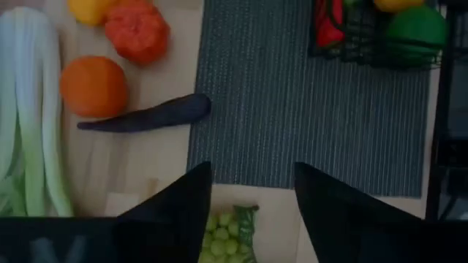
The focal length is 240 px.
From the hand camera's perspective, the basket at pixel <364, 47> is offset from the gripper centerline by 56 millimetres up.
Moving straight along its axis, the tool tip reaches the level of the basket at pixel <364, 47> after 283 millimetres.
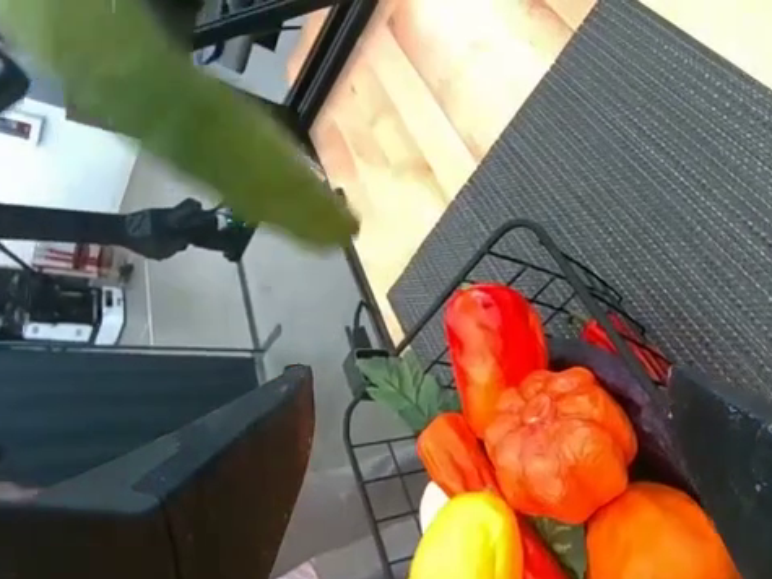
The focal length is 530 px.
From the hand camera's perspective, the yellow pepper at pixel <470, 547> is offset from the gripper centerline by 146 millimetres down.
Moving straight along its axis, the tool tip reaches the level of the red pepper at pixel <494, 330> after 180 millimetres.
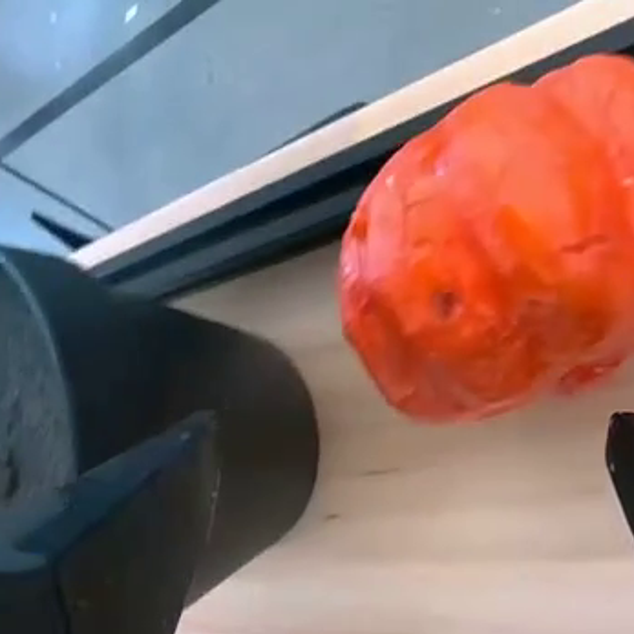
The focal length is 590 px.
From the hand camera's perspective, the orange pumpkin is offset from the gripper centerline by 34 millimetres up.
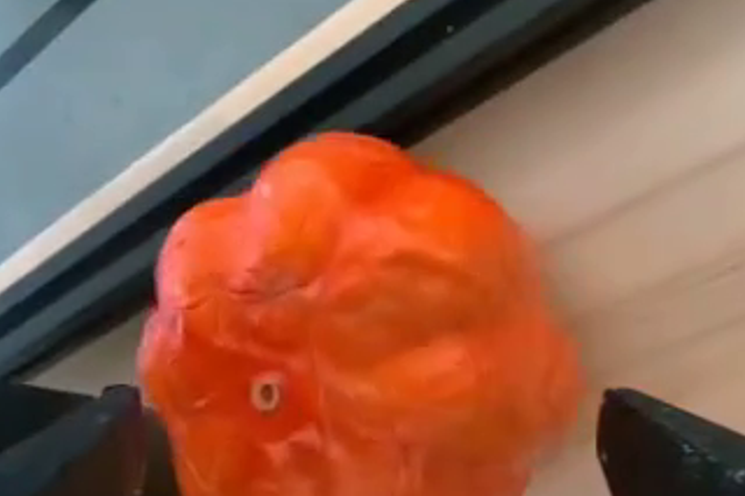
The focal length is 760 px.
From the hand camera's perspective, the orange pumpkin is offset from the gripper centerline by 3 millimetres up.
